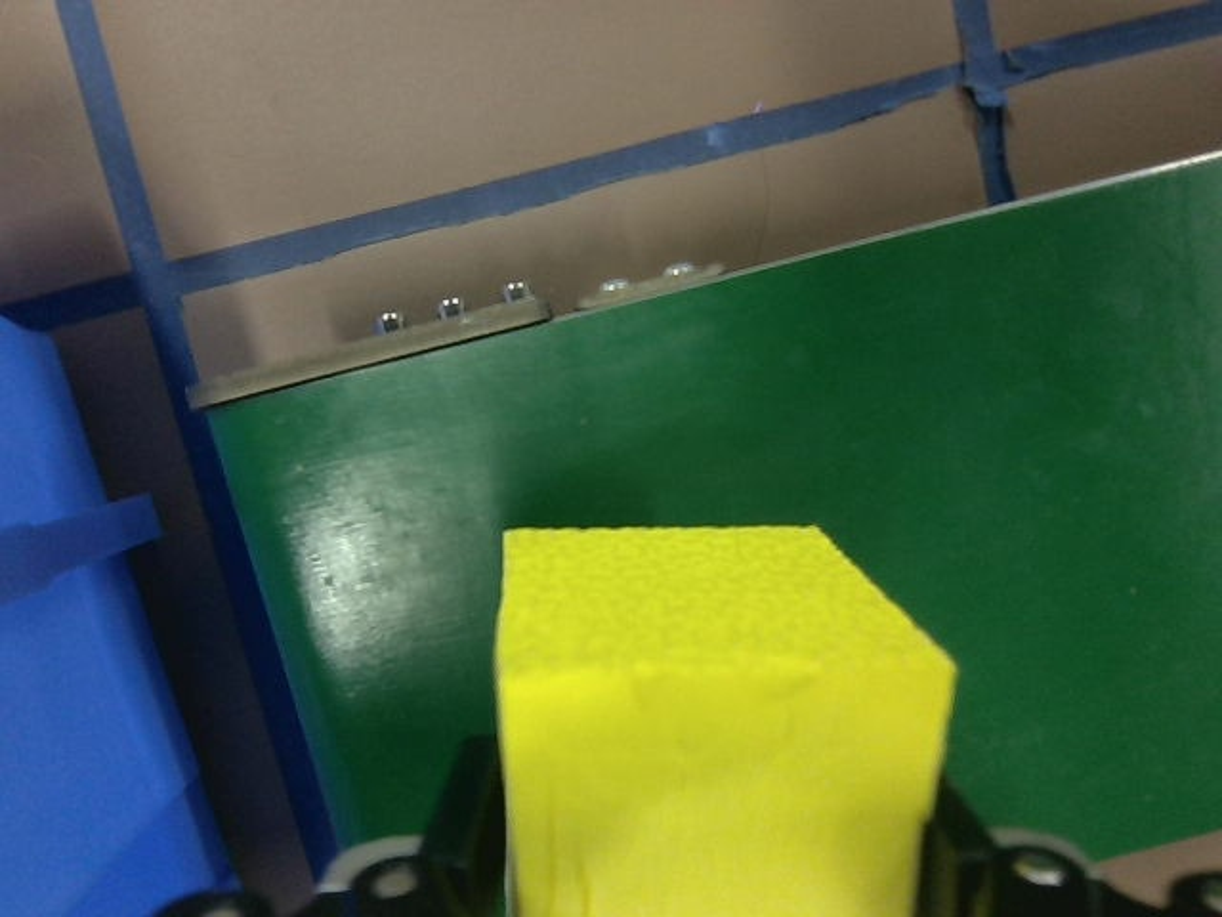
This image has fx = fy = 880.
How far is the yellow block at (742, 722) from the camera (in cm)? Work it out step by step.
Actual size ≈ 6.3 cm
Endpoints: (499, 722), (948, 722)
Apparent size = 948 − 499 = 449 px
Distance = focal length × actual size / apparent size = 880 × 6.3 / 449 = 12.3 cm
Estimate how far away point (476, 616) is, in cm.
19.2
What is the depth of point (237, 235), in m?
0.252
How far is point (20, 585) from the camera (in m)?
0.197
